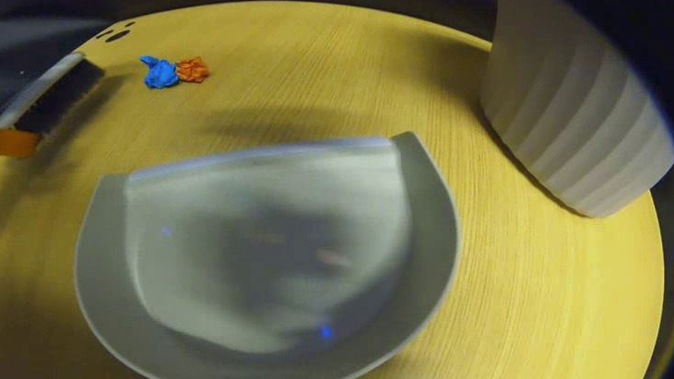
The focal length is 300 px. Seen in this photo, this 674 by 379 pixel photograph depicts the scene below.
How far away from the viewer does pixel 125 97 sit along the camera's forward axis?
22.8cm

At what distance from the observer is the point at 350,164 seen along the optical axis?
16.9 cm

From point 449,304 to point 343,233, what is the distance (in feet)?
0.26

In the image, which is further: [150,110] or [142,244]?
[150,110]

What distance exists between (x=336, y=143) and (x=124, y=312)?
15.6 cm

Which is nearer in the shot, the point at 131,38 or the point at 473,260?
the point at 473,260

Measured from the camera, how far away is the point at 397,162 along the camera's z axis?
17.2 centimetres

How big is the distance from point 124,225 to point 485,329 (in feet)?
0.75

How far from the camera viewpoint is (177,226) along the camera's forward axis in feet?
0.47

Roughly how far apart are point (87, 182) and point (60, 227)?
0.154ft

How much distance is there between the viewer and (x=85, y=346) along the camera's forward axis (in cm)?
10.5

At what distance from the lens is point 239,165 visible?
0.16 metres

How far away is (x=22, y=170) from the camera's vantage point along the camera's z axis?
0.17 m

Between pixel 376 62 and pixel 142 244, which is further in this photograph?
pixel 376 62

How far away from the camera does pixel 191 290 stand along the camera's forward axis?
0.13m

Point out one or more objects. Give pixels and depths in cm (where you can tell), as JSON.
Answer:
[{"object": "table", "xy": [545, 350]}, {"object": "dustpan", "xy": [264, 249], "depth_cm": 14.5}]

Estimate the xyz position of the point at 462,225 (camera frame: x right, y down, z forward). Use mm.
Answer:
(83, 22, 180)

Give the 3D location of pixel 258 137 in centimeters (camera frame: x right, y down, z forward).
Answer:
(-5.3, -4.2, 20.1)
